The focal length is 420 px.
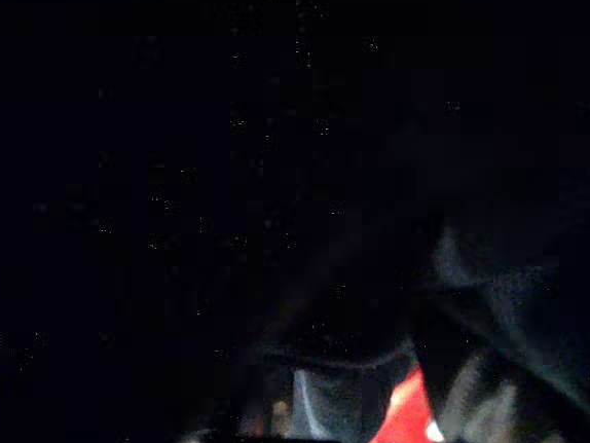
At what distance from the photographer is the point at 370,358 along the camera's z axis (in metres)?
0.092

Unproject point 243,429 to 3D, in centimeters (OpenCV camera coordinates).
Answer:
(-0.9, 3.8, 7.6)

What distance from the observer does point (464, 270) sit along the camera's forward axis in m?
0.080

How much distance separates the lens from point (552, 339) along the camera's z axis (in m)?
0.073

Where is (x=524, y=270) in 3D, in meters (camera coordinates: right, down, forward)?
(0.042, 0.009, 0.076)

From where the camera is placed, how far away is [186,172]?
0.201 feet

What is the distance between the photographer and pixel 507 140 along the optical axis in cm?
7.4

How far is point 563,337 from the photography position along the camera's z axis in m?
0.071

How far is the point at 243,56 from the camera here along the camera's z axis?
67mm

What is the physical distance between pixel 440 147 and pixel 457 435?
65mm

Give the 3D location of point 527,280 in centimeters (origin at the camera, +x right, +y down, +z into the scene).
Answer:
(4.2, 1.1, 7.5)

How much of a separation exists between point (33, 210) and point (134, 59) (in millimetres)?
24

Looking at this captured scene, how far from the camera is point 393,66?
0.072 m

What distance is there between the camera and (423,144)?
7.5cm
